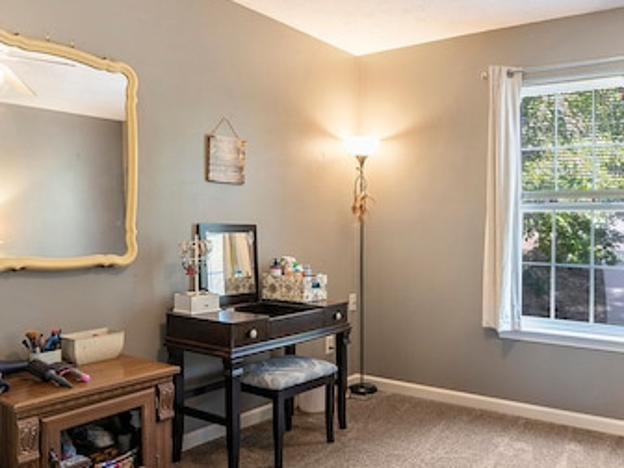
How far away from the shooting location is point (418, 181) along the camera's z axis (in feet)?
13.1

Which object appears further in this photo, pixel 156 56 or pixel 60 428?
pixel 156 56

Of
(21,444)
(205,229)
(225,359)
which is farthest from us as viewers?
(205,229)

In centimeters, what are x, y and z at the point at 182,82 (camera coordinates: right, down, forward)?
(-68, -82, 317)

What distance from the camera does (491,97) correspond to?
3.55 meters

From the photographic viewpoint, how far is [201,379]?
323 centimetres

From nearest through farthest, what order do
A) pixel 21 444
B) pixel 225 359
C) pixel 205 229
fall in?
pixel 21 444
pixel 225 359
pixel 205 229

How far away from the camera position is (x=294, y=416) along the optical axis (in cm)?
358

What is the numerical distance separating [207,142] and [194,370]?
1291 millimetres

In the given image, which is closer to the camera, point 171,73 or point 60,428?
point 60,428

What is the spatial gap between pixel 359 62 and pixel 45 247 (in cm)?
268

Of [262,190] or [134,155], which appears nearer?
[134,155]

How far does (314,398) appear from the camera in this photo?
11.9ft

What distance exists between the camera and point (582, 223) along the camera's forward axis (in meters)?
3.34

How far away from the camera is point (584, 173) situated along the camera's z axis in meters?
3.33

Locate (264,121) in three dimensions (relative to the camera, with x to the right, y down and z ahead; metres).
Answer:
(-0.28, -0.71, 3.62)

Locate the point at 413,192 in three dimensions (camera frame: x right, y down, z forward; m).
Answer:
(0.75, -0.31, 4.03)

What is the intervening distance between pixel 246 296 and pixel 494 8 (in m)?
2.30

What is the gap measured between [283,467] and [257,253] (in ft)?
4.26

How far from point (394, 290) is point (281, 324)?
137cm

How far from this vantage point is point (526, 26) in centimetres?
349

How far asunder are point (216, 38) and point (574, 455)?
3.08 m

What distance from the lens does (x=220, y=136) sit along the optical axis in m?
3.35
